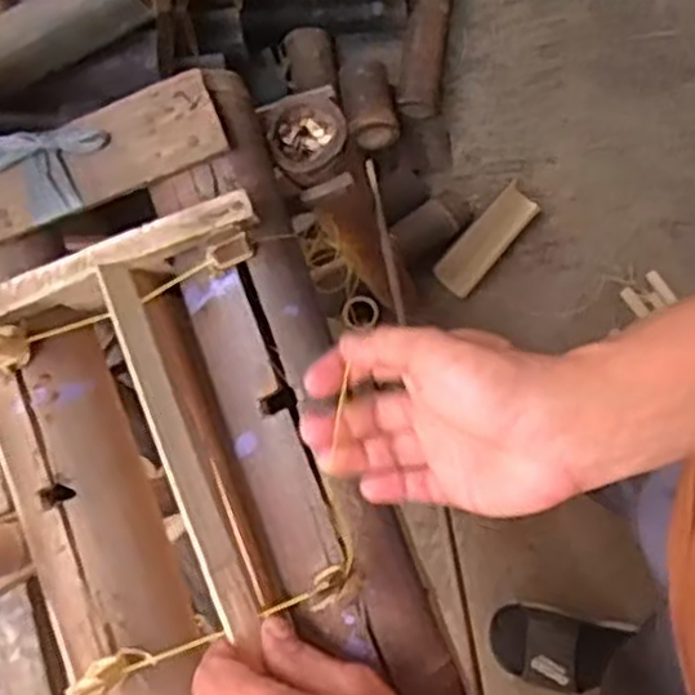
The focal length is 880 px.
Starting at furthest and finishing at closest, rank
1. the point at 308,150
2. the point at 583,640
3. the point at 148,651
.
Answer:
the point at 583,640 → the point at 308,150 → the point at 148,651

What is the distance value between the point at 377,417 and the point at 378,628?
0.115 metres

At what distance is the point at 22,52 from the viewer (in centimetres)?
84.8

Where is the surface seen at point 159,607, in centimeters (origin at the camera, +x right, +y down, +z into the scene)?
(-10.2, 14.0, 52.3)

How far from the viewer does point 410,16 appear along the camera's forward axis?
1.479 meters

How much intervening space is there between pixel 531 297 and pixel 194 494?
40.85 inches

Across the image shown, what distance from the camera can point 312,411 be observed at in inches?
18.15

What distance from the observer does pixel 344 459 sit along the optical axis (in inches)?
18.25

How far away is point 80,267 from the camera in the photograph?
502 mm

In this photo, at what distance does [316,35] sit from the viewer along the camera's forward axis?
142.3cm

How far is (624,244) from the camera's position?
1.479 meters

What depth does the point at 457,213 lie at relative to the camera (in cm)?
147.2

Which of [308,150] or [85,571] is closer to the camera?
[85,571]

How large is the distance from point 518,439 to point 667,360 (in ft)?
0.241

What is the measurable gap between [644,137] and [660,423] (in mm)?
1266

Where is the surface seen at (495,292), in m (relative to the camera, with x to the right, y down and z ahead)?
(0.248, -0.094, 1.446)

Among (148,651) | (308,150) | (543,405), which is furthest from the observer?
(308,150)

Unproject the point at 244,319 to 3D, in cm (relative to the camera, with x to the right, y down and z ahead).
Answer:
(-5.7, -1.8, 50.8)

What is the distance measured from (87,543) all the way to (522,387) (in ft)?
0.880

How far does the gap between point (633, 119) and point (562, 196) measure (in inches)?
8.17

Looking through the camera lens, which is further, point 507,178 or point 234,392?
point 507,178

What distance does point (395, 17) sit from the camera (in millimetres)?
1473

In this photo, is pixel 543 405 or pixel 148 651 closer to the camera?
pixel 543 405
